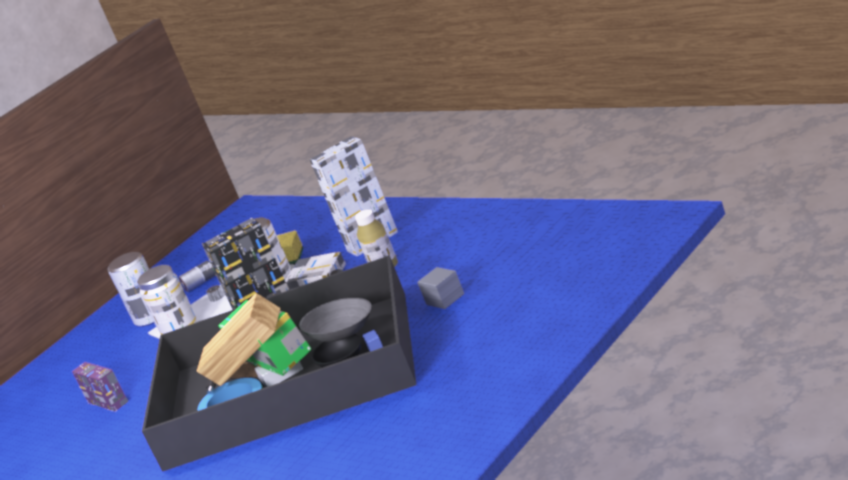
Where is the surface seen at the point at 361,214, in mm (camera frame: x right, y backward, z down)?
(-106, -2565, -43)

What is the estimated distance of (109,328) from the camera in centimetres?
277.0

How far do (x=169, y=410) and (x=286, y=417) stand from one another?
0.820 feet

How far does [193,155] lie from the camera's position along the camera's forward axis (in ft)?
10.078

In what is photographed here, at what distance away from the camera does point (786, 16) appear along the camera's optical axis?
4.337 meters

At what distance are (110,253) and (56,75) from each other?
351.0cm

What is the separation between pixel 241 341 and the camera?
2.274 metres

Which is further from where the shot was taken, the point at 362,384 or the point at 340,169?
the point at 340,169

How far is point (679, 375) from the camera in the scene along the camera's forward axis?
344.0 cm

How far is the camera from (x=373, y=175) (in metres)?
2.657

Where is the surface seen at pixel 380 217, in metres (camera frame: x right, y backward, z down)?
(-0.077, -2.682, -0.040)

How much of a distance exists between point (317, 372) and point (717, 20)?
8.700ft

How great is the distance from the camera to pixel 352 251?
8.808 ft

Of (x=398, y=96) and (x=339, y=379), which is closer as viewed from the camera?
(x=339, y=379)

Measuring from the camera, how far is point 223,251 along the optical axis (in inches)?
97.07

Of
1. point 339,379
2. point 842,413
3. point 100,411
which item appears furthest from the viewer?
point 842,413

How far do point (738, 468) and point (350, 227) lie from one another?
3.270 ft
